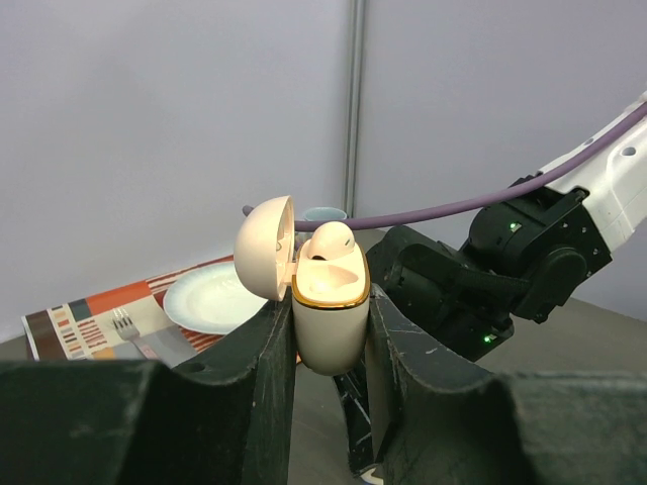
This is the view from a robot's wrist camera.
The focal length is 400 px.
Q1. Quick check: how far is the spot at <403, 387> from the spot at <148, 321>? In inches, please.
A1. 24.3 in

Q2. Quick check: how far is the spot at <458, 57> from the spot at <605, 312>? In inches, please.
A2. 21.6 in

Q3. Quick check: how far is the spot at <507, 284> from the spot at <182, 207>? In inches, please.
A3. 24.5 in

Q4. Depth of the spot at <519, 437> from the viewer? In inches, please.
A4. 1.3 in

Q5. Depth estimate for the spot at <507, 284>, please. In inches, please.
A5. 10.3 in

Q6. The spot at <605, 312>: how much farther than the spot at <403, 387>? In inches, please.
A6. 23.7 in

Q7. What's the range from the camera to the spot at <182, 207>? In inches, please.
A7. 29.0 in

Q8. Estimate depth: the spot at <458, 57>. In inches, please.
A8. 30.9 in

